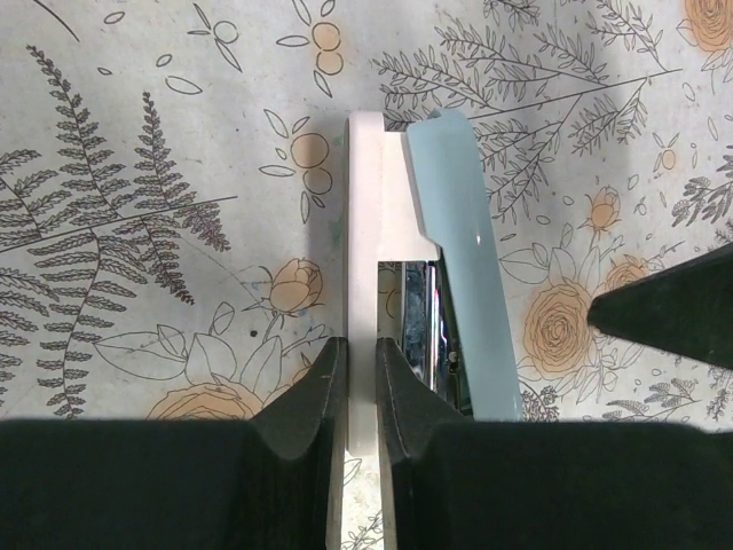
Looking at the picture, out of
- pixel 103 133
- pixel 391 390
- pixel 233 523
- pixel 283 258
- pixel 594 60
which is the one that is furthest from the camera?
pixel 594 60

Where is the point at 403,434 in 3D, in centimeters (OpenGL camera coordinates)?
(0.6, -2.5, -7.6)

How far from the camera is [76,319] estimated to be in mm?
137

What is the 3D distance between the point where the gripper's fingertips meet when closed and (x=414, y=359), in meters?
0.016

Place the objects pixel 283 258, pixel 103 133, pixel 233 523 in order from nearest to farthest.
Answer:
pixel 233 523 → pixel 103 133 → pixel 283 258

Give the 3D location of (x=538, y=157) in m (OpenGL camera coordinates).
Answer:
(0.069, 0.047, -0.196)

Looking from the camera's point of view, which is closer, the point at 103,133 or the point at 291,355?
the point at 103,133

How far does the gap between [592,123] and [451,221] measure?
111 millimetres

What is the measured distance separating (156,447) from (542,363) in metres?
0.197

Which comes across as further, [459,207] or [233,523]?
[459,207]

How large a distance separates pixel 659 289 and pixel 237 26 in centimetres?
15.7

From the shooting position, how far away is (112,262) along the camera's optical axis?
140 millimetres

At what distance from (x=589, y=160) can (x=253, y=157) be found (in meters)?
0.141

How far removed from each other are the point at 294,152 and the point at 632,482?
142 mm

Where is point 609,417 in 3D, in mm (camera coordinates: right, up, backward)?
(113, -66, -226)

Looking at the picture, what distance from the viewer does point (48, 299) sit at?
0.134 m

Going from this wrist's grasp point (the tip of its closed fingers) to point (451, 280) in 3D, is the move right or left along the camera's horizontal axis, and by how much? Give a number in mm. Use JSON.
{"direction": "right", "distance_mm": 25}

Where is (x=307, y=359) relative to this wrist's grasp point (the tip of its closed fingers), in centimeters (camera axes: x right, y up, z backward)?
(-1.9, -0.8, -1.6)

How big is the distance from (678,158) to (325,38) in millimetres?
177

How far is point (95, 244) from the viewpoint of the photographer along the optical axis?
13.8 centimetres

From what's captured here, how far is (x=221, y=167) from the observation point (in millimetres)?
149

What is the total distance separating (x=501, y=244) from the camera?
19.3 centimetres

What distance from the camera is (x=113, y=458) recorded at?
32 millimetres

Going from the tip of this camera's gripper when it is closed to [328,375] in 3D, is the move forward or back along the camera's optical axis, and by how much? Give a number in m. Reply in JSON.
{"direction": "back", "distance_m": 0.041}

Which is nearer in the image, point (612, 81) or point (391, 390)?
point (391, 390)

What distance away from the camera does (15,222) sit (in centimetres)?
13.0

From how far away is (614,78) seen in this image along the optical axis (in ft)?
0.685
